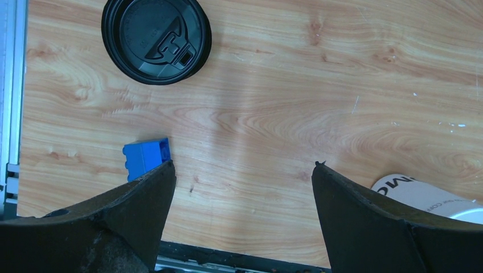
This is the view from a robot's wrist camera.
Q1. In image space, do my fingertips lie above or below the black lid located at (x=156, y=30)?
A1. below

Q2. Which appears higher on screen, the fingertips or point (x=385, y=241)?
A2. the fingertips

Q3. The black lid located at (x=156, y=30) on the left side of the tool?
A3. yes

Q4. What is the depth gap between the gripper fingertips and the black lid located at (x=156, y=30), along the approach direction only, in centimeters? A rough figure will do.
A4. about 14 centimeters

